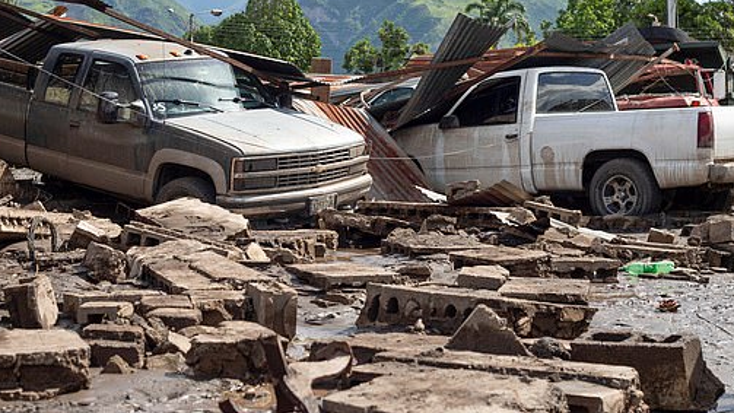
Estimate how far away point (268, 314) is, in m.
6.18
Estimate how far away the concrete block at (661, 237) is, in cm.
1064.1
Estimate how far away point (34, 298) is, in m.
6.09
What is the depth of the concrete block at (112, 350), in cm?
550.4
